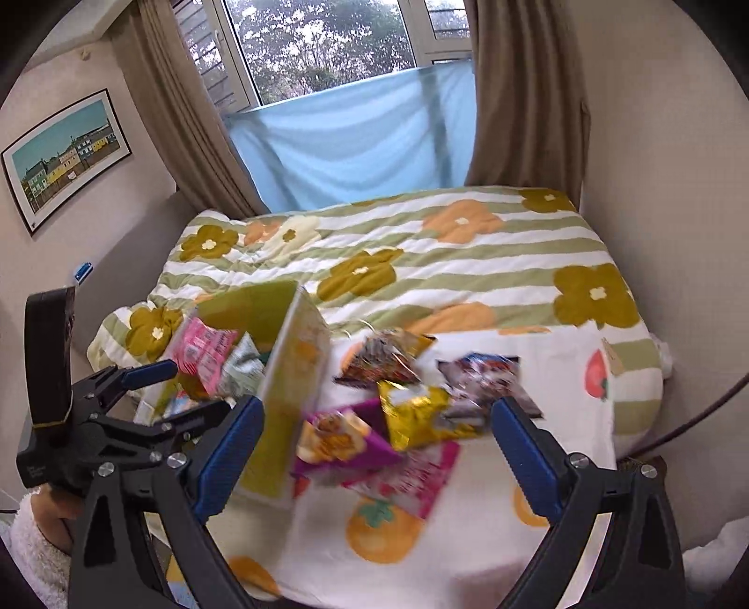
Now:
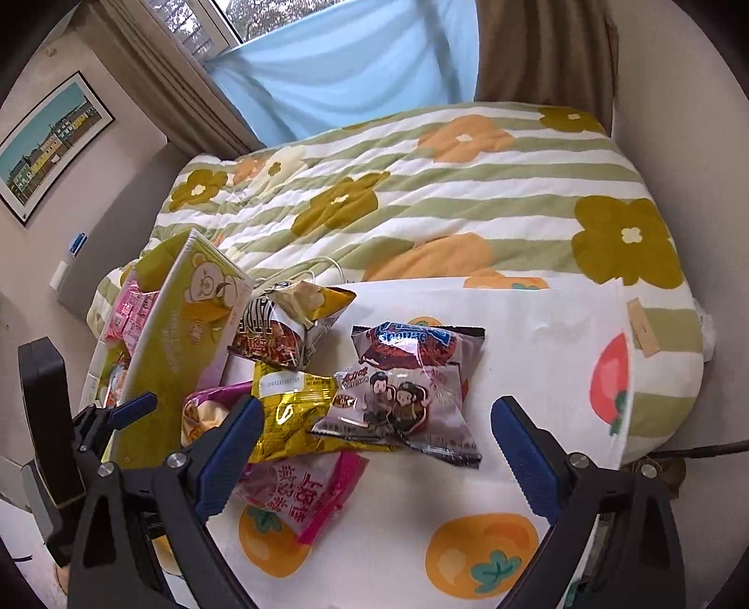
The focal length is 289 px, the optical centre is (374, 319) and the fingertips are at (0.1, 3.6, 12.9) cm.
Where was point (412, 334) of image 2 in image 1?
[490, 357]
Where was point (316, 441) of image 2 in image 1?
[435, 433]
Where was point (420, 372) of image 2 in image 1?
[495, 382]
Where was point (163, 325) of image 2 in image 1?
[285, 358]
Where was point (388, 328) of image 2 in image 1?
[474, 356]
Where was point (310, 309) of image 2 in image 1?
[410, 349]
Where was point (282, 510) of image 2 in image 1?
[408, 491]
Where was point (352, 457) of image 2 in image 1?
[451, 444]
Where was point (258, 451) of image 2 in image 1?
[402, 443]
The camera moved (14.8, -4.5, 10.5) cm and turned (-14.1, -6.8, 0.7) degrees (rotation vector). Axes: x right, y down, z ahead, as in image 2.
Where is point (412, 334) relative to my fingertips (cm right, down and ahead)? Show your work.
Match in image 1: (490, 357)
Lens distortion: too large to triangulate
Depth: about 19.6 cm
Right of the camera = (x - centre x) * depth / focal length = (412 - 374) * 19.6 / 289 = 2.6 cm
Down from the camera = (y - centre y) * depth / focal length = (334 - 319) * 19.6 / 289 = 1.0 cm
From the fingertips = (right, down, depth) - fingertips = (2.6, 1.0, 19.6) - (0.1, 3.6, 12.9) = (2.5, -2.6, 6.7) cm
Between the fingers? no
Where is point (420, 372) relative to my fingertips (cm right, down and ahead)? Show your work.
Match in image 1: (495, 382)
Lens distortion: too large to triangulate
Depth: about 17.3 cm
Right of the camera = (x - centre x) * depth / focal length = (420 - 374) * 17.3 / 289 = 2.8 cm
Down from the camera = (y - centre y) * depth / focal length = (372 - 319) * 17.3 / 289 = 3.2 cm
From the fingertips = (right, down, depth) - fingertips = (2.8, 3.2, 17.3) - (0.1, 3.6, 12.9) = (2.7, -0.4, 4.4) cm
Between the fingers? no
